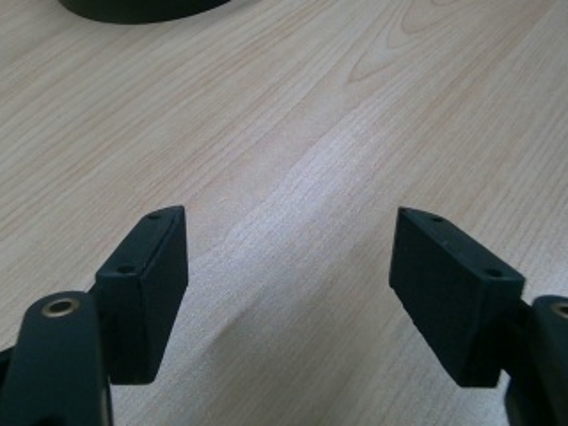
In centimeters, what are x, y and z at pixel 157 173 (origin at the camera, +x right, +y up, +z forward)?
(-5.2, 1.6, 15.5)

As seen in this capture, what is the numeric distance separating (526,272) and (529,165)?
0.150 ft

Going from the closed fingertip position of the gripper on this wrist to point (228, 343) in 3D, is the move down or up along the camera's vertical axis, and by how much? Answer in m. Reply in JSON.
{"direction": "down", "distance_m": 0.033}

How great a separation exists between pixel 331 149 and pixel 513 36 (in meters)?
0.114

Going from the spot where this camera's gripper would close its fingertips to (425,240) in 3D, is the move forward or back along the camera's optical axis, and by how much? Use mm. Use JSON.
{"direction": "back", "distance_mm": 27}

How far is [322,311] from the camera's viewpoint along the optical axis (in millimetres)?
124

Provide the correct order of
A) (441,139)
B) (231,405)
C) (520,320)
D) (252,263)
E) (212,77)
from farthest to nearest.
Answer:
(212,77)
(441,139)
(252,263)
(231,405)
(520,320)

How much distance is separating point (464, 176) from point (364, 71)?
0.227 feet

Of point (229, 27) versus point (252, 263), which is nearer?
point (252, 263)

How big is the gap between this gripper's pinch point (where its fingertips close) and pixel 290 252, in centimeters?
2.2

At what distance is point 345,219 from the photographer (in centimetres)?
14.1

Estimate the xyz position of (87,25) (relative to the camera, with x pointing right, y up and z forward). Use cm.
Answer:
(-11.4, 10.9, 21.3)

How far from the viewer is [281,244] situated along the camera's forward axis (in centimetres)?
13.6

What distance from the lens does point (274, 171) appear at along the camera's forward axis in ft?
0.505

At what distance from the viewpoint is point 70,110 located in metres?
0.176

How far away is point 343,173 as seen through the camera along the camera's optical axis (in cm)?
15.2

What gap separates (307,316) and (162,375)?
4.8 centimetres

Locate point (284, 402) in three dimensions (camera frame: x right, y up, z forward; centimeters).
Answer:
(0.0, -5.4, 11.0)

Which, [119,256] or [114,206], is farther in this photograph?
[114,206]

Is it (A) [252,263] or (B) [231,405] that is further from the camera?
(A) [252,263]

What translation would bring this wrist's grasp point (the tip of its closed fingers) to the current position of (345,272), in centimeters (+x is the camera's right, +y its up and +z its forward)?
(2.0, -1.2, 1.7)

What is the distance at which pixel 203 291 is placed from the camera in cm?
12.7

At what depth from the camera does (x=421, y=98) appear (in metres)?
0.173

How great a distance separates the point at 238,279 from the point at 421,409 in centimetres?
6.5

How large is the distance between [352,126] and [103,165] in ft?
0.349

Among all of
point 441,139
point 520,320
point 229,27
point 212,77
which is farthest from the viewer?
point 229,27

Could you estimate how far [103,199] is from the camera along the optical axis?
0.486ft
